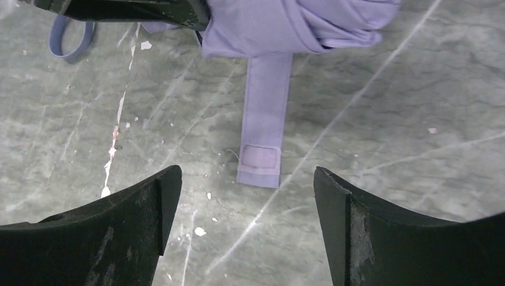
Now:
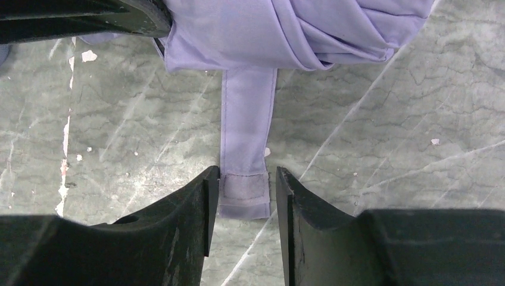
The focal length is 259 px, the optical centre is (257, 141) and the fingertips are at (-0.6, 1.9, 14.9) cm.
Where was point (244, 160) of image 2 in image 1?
[261, 134]
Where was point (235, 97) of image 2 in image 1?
[257, 82]
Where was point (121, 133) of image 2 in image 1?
[162, 107]
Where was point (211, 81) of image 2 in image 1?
[237, 68]
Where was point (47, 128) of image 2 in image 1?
[107, 100]
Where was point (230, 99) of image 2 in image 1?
[253, 84]
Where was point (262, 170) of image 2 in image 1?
[275, 145]
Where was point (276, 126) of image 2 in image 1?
[288, 108]
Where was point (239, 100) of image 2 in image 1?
[259, 85]
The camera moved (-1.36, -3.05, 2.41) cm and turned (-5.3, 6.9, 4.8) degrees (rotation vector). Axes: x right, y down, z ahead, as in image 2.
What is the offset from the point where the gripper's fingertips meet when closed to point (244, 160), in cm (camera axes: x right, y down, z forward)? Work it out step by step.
Same point in image 1: (261, 134)
Lens distortion: small
Corrected for the turn = (261, 134) rotated by (5.3, -6.9, -4.8) degrees = (228, 111)
Parallax in y = 111 - 160 = -49 px
Pixels from centre = 111 - 141 = -30 px
Depth = (focal length * move down - pixels from centre * move ahead) / parallax = (259 * (-3.05) - (-30) * 2.41) / (-49) = (-789.95 - (-72.3)) / (-49) = -717.65 / (-49) = 14.6 cm
Right of the camera = (x - centre x) * depth / focal length = (244 - 257) * 14.6 / 259 = -0.7 cm
Down from the camera = (y - centre y) * depth / focal length = (160 - 141) * 14.6 / 259 = 1.1 cm
From the fingertips = (right, down, depth) - fingertips = (-0.7, 1.1, 14.6) - (-0.6, 1.9, 14.9) = (-0.1, -0.8, -0.3) cm
Would closing now pinch that exact spot? yes
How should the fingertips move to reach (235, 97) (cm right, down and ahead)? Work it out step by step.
Same point in image 1: (257, 82)
Lens distortion: small
Corrected for the turn = (257, 82) rotated by (5.3, -6.9, -4.8) degrees = (219, 57)
Parallax in y = 57 - 97 = -40 px
Pixels from centre = 57 - 141 = -84 px
Depth = (focal length * move down - pixels from centre * move ahead) / parallax = (259 * (-3.05) - (-84) * 2.41) / (-40) = (-789.95 - (-202.44)) / (-40) = -587.51 / (-40) = 14.7 cm
Right of the camera = (x - centre x) * depth / focal length = (235 - 257) * 14.7 / 259 = -1.2 cm
Down from the camera = (y - centre y) * depth / focal length = (97 - 141) * 14.7 / 259 = -2.5 cm
From the fingertips = (right, down, depth) - fingertips = (-1.2, -2.5, 14.7) - (-0.6, 1.9, 14.9) = (-0.6, -4.4, -0.2) cm
Would closing now pinch that exact spot? no
